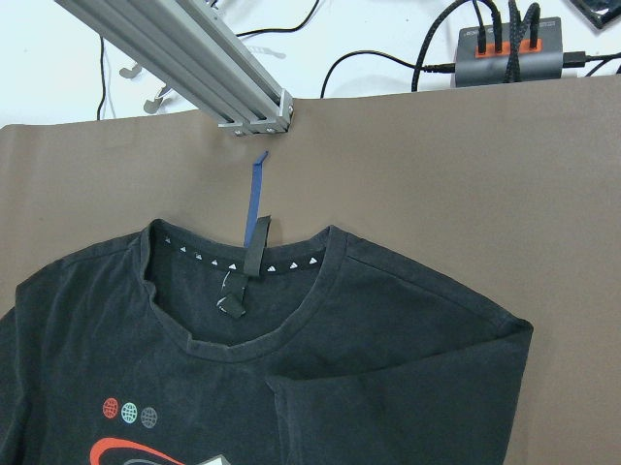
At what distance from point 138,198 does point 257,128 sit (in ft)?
0.510

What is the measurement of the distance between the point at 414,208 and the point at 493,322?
10.2 cm

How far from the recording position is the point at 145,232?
0.431m

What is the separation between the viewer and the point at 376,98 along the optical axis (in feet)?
1.266

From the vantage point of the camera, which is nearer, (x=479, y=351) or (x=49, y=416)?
(x=479, y=351)

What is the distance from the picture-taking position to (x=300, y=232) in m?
0.389

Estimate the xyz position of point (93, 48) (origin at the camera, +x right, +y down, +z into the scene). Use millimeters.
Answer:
(-340, -284, 697)

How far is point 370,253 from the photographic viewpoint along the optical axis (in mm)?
354

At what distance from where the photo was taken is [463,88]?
0.359 meters

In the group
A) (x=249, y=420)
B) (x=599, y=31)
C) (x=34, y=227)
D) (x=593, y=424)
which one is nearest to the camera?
(x=593, y=424)

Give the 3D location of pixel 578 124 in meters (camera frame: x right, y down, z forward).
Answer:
(0.193, -0.077, 0.324)

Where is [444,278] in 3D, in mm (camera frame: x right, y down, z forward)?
(99, 35, 333)

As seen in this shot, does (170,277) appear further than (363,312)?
Yes

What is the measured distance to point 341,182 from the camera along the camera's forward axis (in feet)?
1.257

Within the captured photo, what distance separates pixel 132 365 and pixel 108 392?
37 mm

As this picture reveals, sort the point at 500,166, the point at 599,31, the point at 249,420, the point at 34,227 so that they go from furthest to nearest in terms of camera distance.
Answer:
the point at 34,227, the point at 599,31, the point at 249,420, the point at 500,166

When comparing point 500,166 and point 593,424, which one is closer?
point 593,424

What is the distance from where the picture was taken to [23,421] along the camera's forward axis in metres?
0.447

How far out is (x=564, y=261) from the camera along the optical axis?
0.310m

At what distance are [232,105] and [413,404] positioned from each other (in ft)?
0.888

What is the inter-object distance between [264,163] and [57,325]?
0.277 meters

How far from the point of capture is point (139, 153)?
1.560 feet

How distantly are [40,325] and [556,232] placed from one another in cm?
49.2
